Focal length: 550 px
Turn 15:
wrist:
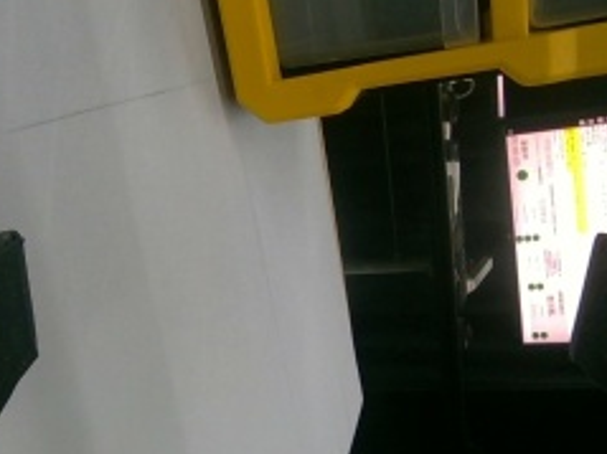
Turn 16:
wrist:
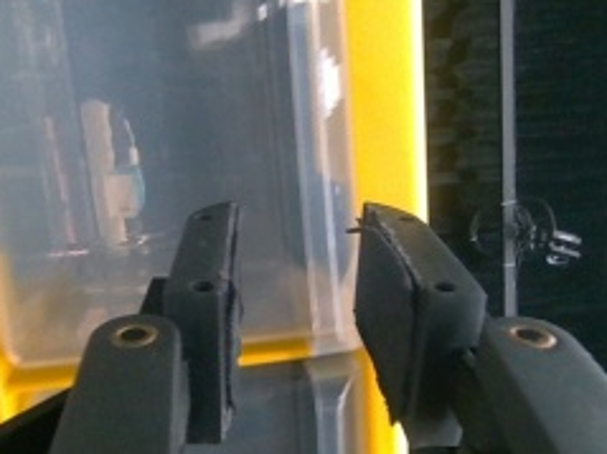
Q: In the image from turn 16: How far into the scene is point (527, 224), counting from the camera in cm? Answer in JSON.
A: {"answer_cm": 200.5}
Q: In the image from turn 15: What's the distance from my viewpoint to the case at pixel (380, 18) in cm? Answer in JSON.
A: {"answer_cm": 21.6}
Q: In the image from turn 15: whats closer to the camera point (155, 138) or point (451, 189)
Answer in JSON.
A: {"answer": "point (155, 138)"}
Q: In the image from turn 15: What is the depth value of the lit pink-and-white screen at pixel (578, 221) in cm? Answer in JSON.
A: {"answer_cm": 151.3}
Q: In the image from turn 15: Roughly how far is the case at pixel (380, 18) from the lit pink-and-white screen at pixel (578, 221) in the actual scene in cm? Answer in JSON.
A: {"answer_cm": 146.9}
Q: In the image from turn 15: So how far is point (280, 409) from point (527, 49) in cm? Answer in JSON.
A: {"answer_cm": 19.7}
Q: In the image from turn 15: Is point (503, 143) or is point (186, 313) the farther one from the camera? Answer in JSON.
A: {"answer": "point (503, 143)"}
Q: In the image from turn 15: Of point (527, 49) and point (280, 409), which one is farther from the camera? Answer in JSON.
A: {"answer": "point (280, 409)"}
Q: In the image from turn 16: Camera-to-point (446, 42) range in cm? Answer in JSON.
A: {"answer_cm": 208.8}
